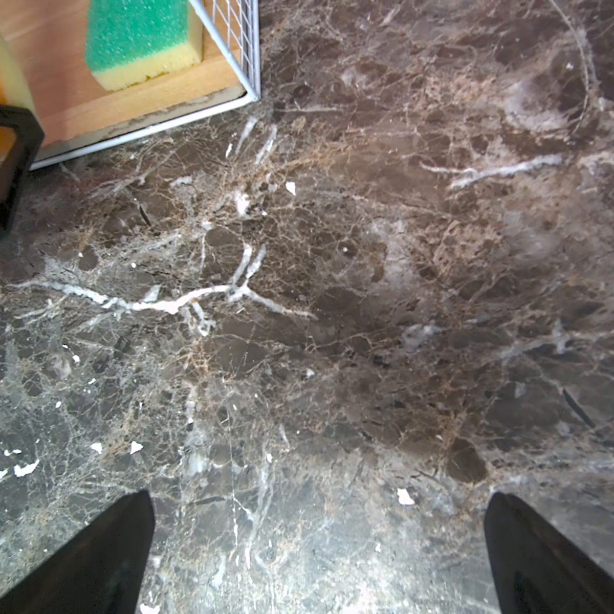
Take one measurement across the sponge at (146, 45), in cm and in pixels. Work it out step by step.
Physical span ≈ 7.2 cm
Endpoints: (86, 45), (202, 45)
Span in the image = 202 - 86 = 116 px
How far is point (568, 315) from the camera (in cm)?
14.7
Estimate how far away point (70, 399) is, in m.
0.218
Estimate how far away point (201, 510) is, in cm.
18.2
